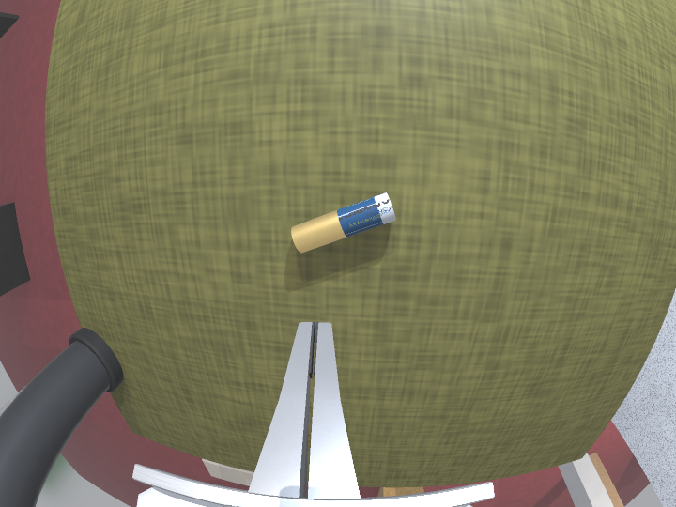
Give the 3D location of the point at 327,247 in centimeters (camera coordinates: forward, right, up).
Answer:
(20.4, -0.7, 0.4)

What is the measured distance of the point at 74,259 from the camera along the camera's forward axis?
238 millimetres

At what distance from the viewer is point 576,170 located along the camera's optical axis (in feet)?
0.54

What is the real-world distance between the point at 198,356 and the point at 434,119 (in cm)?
27.9

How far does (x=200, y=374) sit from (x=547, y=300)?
12.78 inches

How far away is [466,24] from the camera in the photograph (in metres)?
0.14

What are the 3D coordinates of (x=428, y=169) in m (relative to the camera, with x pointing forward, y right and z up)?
(0.180, 0.058, 0.054)

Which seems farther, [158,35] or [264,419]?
[264,419]

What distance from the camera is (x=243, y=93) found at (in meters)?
0.17

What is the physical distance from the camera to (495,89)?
0.515 ft

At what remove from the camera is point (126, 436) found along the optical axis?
1564mm

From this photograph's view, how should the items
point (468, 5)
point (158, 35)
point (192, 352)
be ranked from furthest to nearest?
point (192, 352) → point (158, 35) → point (468, 5)

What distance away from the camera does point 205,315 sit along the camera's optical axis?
0.23 m

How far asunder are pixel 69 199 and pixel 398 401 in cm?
38.2

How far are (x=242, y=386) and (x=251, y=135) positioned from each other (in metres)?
0.22

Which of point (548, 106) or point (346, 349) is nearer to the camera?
point (548, 106)

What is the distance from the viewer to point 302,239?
18.4 cm

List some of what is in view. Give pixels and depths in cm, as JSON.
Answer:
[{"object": "battery", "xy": [343, 222], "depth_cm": 17.9}]
